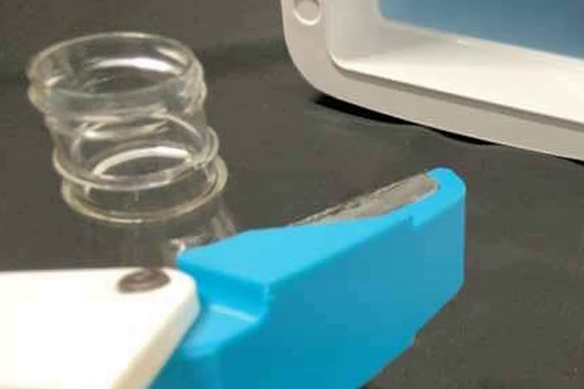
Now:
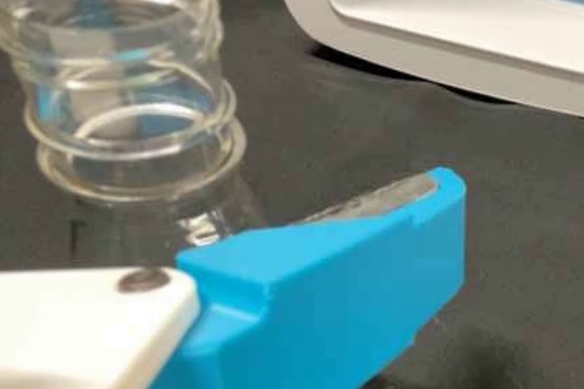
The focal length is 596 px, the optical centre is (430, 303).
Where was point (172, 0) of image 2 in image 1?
[169, 68]
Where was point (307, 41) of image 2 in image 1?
[311, 92]
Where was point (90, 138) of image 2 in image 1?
[102, 174]
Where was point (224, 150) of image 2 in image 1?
[210, 182]
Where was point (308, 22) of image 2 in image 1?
[312, 75]
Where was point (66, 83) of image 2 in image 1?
[85, 133]
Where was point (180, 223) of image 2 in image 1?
[173, 241]
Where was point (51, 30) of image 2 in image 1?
[73, 94]
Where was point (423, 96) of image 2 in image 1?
[413, 138]
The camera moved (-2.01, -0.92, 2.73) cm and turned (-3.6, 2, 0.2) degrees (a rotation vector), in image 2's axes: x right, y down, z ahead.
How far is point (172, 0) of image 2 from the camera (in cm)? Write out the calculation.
Match in image 1: (169, 68)
Lens distortion: small
Without the rotation = (169, 68) rotated by (3.6, -2, -0.2) degrees = (135, 20)
Disparity in x = 135 - 172 = -37 px
Pixels from centre = 135 - 430 = -295 px
Depth = (focal length * move right - pixels from centre * move ahead) / disparity = (596 * (-2.01) - (-295) * 2.73) / (-37) = (-1197.96 - (-805.35)) / (-37) = -392.61 / (-37) = 10.6 cm
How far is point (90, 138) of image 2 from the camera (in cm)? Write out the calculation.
Match in image 1: (102, 174)
Lens distortion: small
Without the rotation = (102, 174) rotated by (3.6, -2, -0.2) degrees = (68, 132)
Disparity in x = 68 - 90 = -22 px
Pixels from centre = 68 - 430 = -362 px
Depth = (focal length * move right - pixels from centre * move ahead) / disparity = (596 * (-2.01) - (-362) * 2.73) / (-22) = (-1197.96 - (-988.26)) / (-22) = -209.7 / (-22) = 9.5 cm
